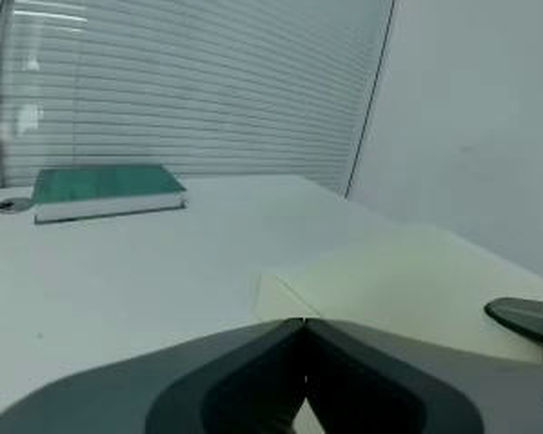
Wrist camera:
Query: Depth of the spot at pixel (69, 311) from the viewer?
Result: about 245 millimetres
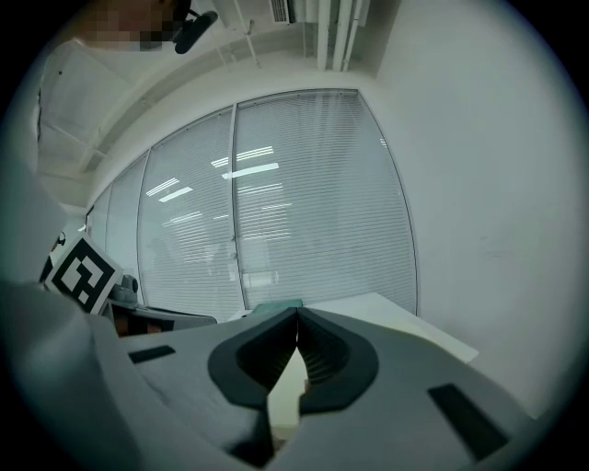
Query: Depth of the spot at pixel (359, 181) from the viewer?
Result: about 769 millimetres
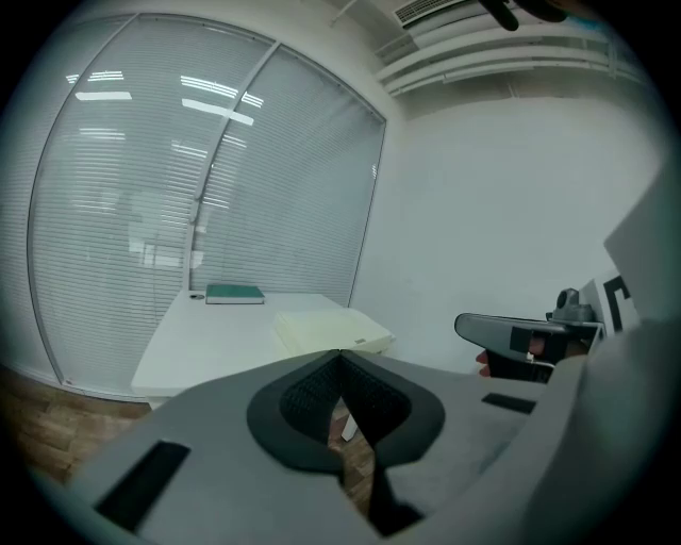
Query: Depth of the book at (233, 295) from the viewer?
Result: about 622 millimetres
